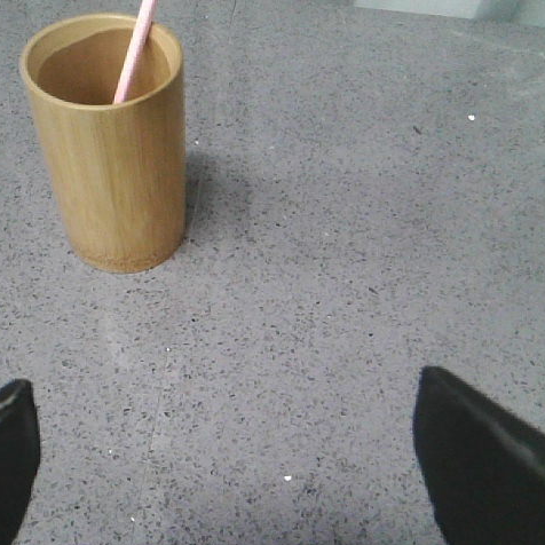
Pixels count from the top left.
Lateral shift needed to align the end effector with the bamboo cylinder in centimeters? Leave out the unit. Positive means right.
-5.7
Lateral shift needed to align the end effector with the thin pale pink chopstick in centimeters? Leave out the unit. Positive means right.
-5.2
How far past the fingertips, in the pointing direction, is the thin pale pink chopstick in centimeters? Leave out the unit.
22.3
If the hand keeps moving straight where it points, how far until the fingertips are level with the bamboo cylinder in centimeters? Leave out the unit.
18.0
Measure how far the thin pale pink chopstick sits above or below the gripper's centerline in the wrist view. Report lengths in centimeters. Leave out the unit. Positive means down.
-6.9
